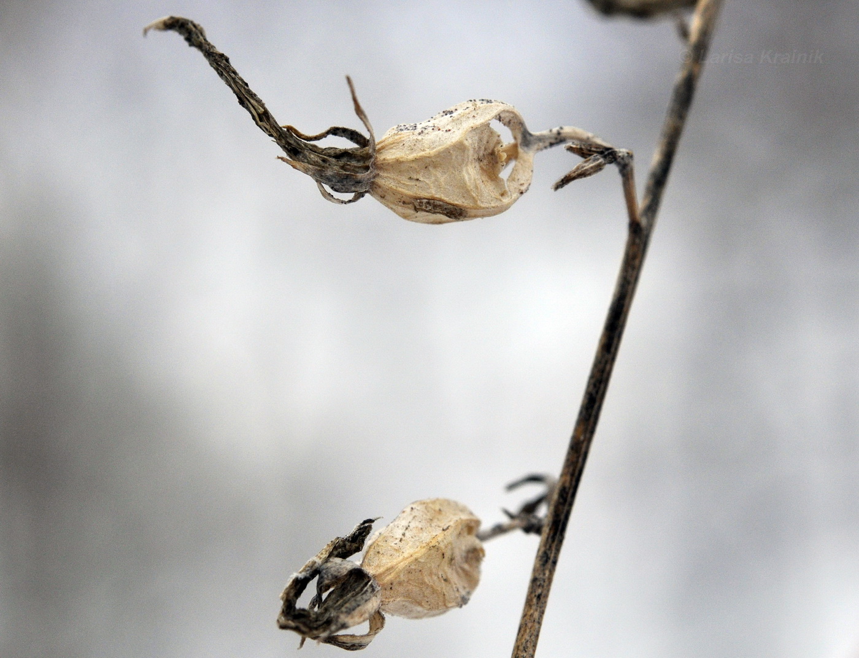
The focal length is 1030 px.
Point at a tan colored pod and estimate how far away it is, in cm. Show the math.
Pixel: (453, 165)
Edge pixels: (370, 186), (530, 149)
Span in pixels = √((530 - 370)² + (186 - 149)²) = 164 px
True span ≈ 1.0 cm
Depth = focal length · true span / span in pixels = 1030 · 1.0 / 164 = 6.3 cm
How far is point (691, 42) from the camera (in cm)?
5.7
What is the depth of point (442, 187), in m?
0.063
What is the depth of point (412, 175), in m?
0.063
